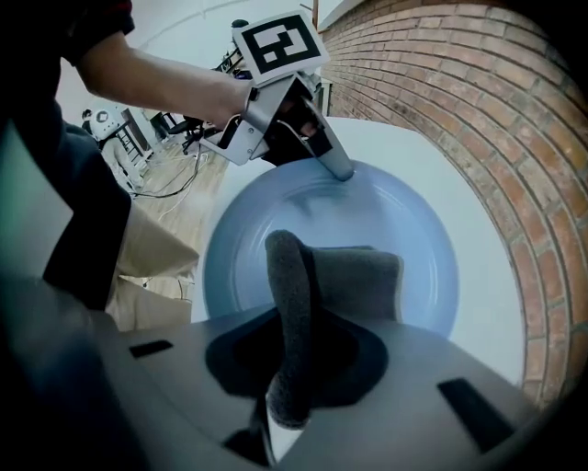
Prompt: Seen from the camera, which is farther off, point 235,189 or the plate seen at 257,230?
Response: Point 235,189.

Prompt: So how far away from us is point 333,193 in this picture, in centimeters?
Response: Looks like 17.5cm.

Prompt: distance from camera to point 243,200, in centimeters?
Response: I'd say 13.7cm.

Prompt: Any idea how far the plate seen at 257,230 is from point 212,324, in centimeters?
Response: 10.9cm or so.

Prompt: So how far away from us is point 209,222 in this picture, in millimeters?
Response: 177mm, roughly.

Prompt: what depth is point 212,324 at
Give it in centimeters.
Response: Close to 6.3cm.

